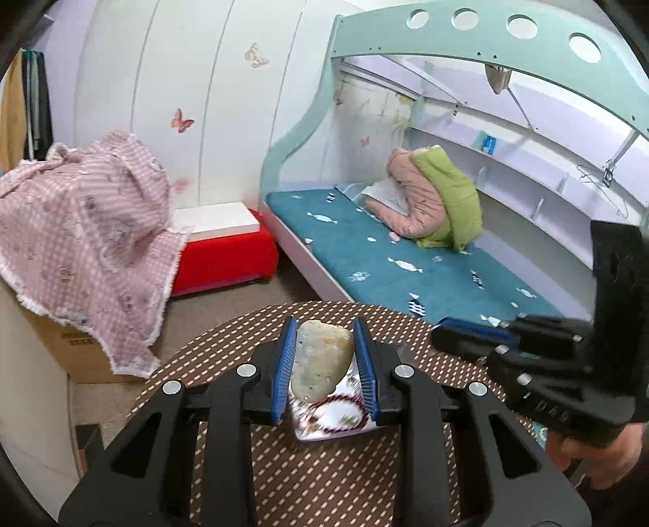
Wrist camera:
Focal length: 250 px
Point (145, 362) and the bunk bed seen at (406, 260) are 46.9 inches apart.
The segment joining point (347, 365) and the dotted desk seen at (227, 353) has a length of 9.0 inches.
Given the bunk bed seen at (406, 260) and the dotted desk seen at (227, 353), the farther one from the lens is the bunk bed.
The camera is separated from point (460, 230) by 48.6 inches.
